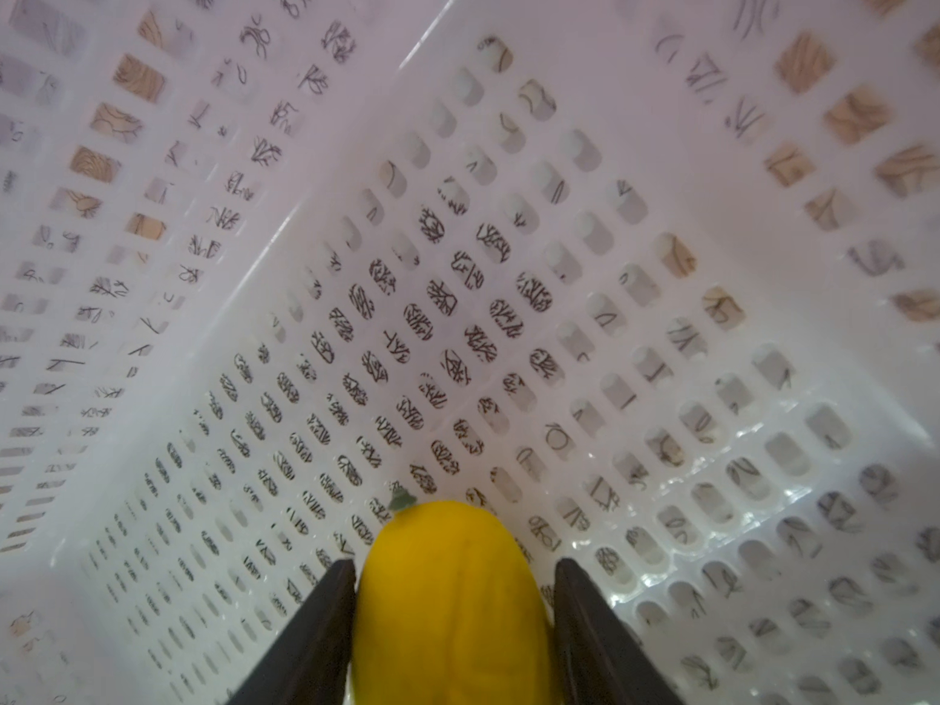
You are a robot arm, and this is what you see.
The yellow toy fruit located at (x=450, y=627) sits 79 millimetres from the camera.
